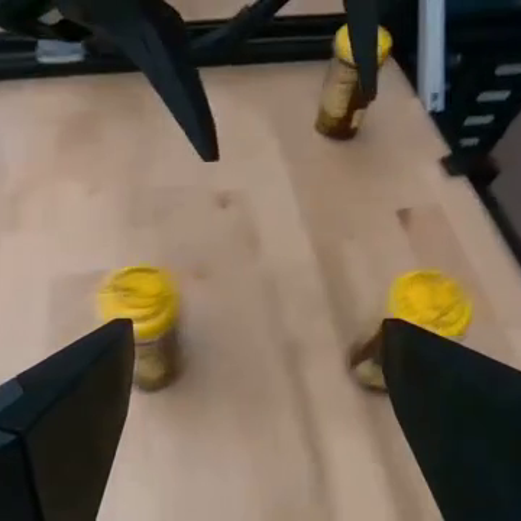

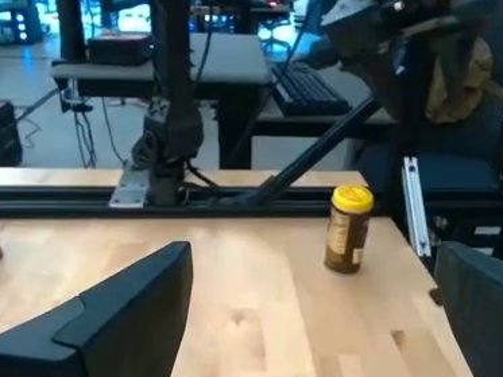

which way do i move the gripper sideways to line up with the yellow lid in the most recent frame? right
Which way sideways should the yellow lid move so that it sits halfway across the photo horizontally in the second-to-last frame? left
